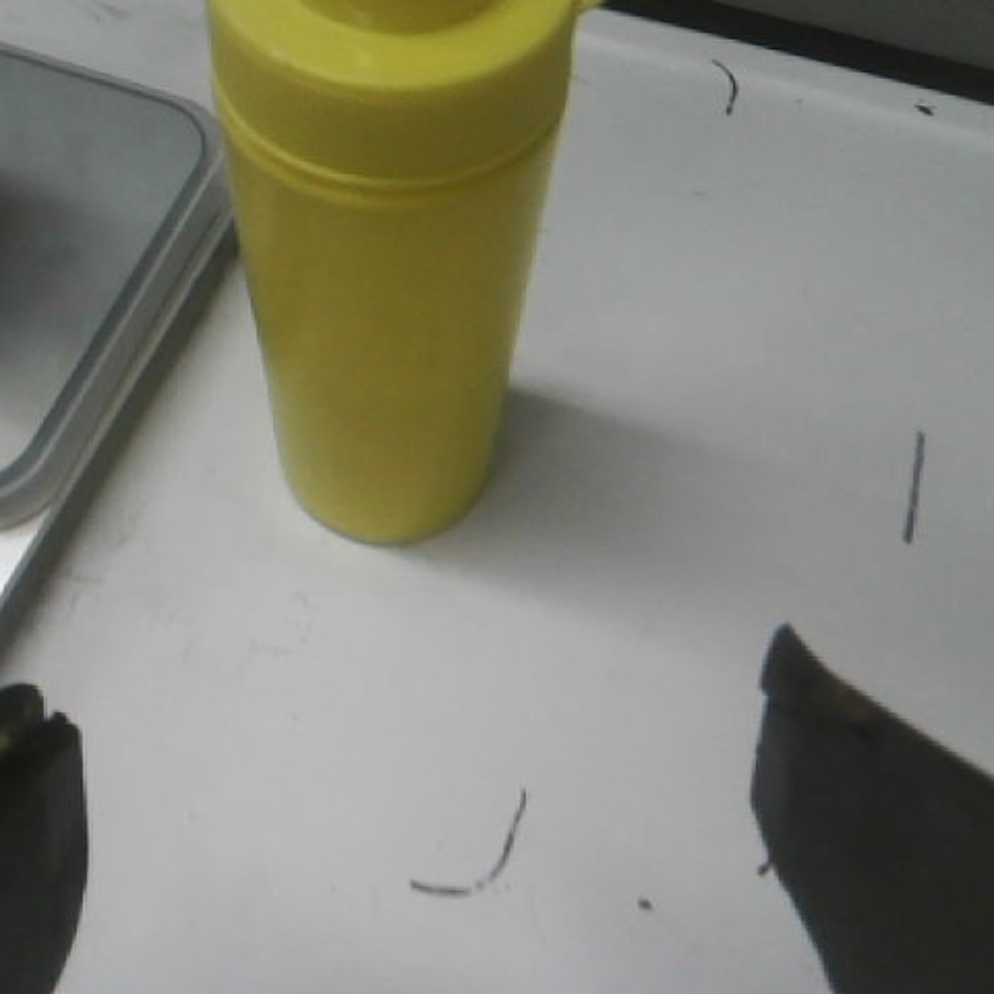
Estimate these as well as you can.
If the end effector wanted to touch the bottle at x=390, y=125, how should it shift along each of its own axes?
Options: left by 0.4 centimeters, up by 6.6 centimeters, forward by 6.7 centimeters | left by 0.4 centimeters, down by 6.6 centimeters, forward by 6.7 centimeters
left by 0.4 centimeters, up by 6.6 centimeters, forward by 6.7 centimeters
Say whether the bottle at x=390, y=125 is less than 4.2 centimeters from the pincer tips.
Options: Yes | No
No
